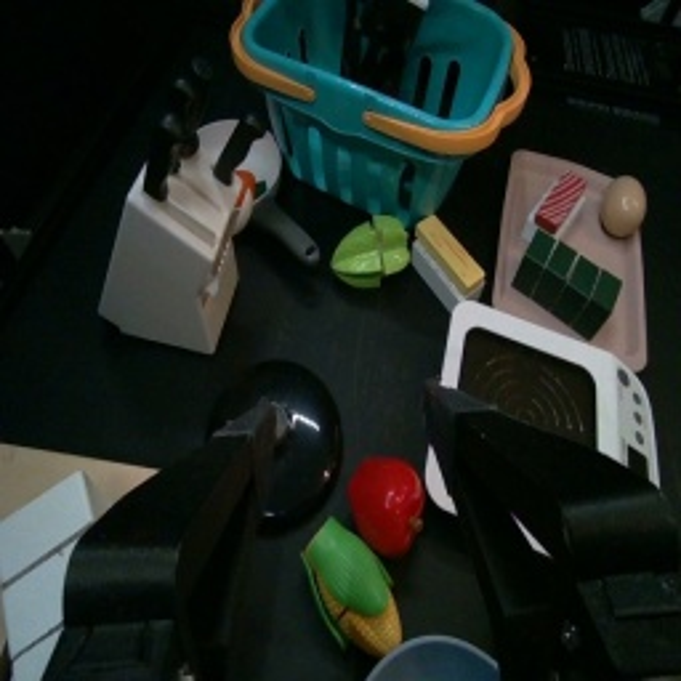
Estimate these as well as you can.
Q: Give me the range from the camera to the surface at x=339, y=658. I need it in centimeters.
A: 28.1 centimeters
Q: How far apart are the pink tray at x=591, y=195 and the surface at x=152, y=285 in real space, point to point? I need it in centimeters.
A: 48.6 centimeters
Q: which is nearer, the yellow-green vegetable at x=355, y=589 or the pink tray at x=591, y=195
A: the yellow-green vegetable
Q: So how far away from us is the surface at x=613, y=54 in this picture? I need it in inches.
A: 24.5 inches
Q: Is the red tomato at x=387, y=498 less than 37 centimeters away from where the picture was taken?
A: yep
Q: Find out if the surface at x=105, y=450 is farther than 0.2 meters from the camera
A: yep
